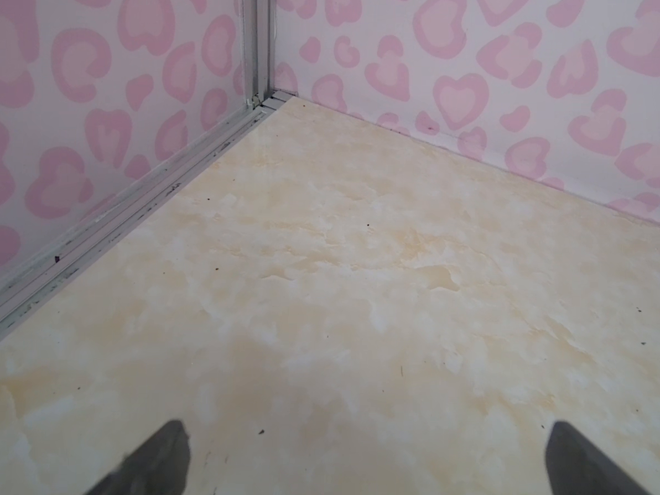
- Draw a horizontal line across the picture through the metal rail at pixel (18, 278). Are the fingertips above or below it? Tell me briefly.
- In the picture, the fingertips are below the metal rail at pixel (18, 278).
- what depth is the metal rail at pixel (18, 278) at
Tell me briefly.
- Estimated at 0.323 m.
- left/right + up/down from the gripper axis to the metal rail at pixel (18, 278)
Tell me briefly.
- It's 0.297 m left and 0.092 m down.
